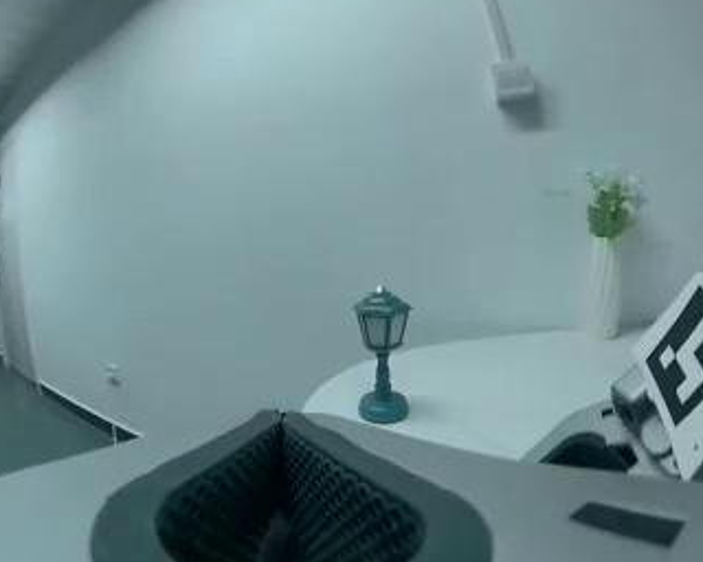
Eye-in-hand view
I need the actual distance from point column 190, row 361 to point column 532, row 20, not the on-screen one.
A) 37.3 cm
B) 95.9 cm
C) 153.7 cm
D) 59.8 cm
C

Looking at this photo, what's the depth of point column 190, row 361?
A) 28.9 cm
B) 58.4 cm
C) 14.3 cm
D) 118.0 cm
D

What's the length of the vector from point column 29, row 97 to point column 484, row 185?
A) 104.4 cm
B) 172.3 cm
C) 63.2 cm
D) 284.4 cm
D

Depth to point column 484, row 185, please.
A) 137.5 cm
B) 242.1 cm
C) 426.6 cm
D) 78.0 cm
D

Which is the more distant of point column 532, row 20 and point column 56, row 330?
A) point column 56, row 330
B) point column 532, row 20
A

